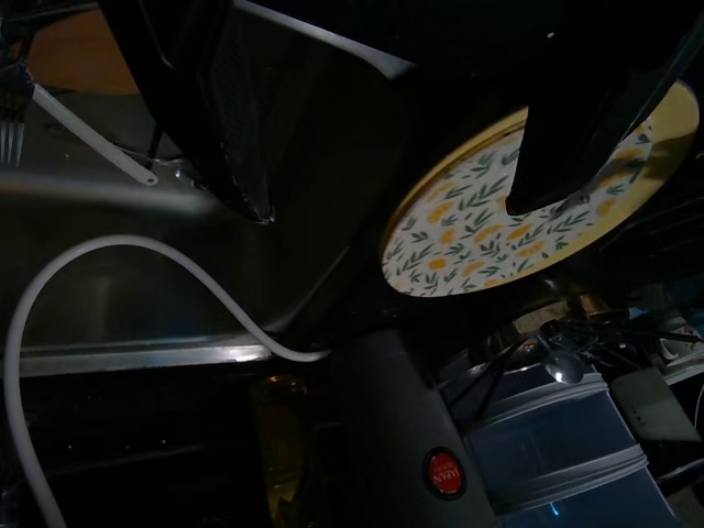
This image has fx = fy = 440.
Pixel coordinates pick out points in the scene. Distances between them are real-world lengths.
Question: dist point (x=592, y=167) to point (x=171, y=389)?
Answer: About 480 millimeters apart.

Question: Find the depth of point (x=592, y=167).
Answer: Close to 82 millimeters.

Question: Estimate the distance between the camera and point (x=348, y=19).
Answer: Maybe 167 millimeters.

Question: Need to know the nearer one: point (x=305, y=433) or point (x=583, y=240).
Answer: That's point (x=583, y=240).

